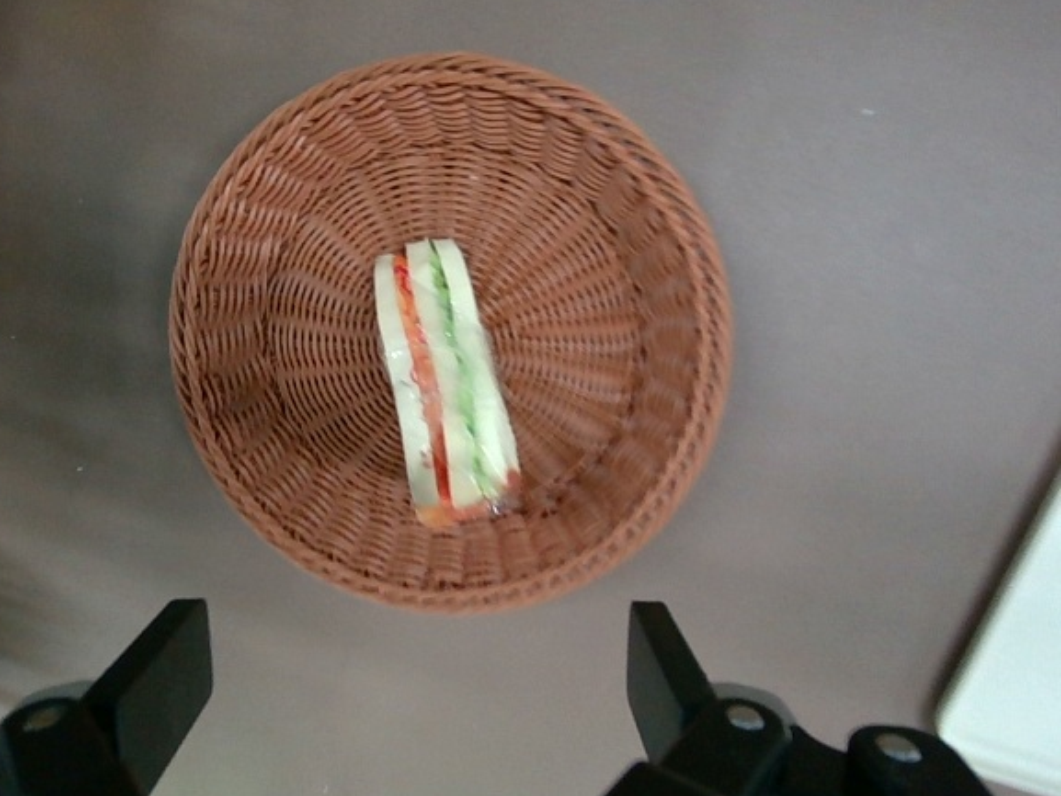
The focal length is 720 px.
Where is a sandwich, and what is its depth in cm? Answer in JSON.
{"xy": [445, 383], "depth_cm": 33.5}
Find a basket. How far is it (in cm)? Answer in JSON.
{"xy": [620, 208], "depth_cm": 37.0}
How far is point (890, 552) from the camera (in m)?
0.425
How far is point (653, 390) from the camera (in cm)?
39.1
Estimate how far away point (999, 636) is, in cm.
42.7
